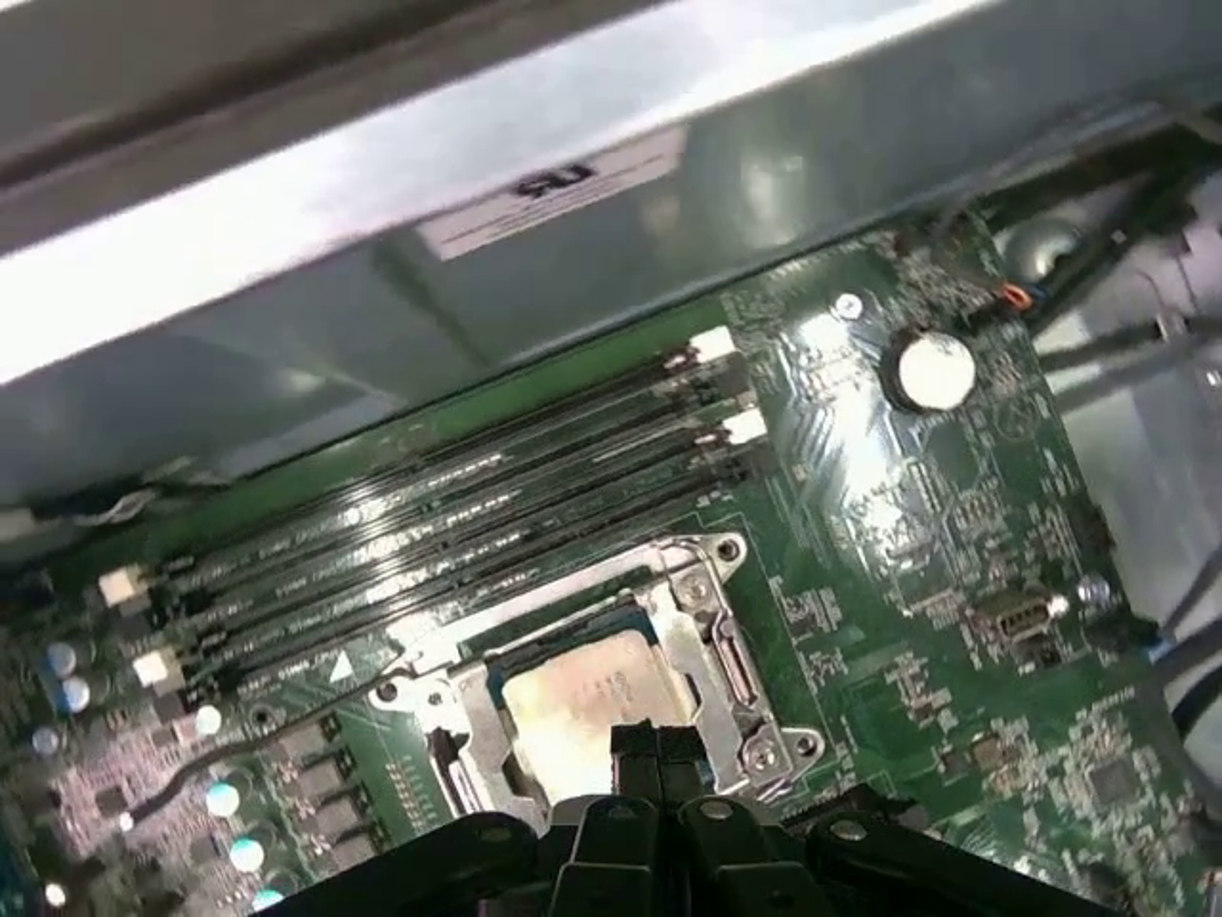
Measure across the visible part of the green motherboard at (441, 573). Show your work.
True size ≈ 28.4 cm
Edges: (37, 573), (1116, 573)
Apparent size = 1116 − 37 = 1079 px
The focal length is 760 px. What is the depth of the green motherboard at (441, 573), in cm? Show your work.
Depth = focal length × true size / apparent size = 760 × 28.4 / 1079 = 20.0 cm
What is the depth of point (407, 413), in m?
0.193
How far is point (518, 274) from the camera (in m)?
0.112
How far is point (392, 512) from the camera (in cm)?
19.2
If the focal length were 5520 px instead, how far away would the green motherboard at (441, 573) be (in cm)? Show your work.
Depth = focal length × true size / apparent size = 5520 × 28.4 / 1079 = 145.3 cm
